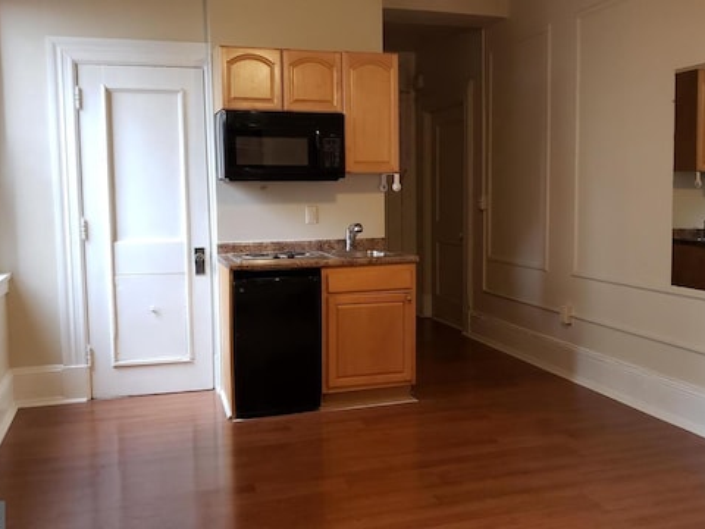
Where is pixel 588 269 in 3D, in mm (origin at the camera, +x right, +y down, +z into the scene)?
(1520, 33, 4751)

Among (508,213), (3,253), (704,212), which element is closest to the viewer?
(704,212)

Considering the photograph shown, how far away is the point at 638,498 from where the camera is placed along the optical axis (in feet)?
9.78

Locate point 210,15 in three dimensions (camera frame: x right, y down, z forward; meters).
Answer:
(-0.83, -1.47, 4.45)

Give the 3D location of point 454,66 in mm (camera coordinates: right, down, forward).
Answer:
(906, -1750, 6584)

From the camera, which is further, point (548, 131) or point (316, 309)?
point (548, 131)

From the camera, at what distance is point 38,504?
3.06 m

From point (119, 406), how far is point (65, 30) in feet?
7.27

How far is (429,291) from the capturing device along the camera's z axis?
7479 mm

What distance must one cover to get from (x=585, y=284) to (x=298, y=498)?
258 centimetres

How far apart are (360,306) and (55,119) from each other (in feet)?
6.87

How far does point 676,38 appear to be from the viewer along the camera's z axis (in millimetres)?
3910

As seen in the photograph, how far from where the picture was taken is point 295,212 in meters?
4.66

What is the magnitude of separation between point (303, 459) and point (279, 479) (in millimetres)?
265

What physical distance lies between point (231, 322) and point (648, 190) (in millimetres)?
2454

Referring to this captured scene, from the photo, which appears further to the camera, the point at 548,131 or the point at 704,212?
the point at 548,131

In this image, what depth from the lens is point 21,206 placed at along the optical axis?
4.46 meters

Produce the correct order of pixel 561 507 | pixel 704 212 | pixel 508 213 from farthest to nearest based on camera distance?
1. pixel 508 213
2. pixel 704 212
3. pixel 561 507

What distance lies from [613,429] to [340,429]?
4.69 feet

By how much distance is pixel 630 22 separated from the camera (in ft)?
14.0

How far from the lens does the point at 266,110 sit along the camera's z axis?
4.24 meters

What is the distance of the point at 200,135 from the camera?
4.67 m
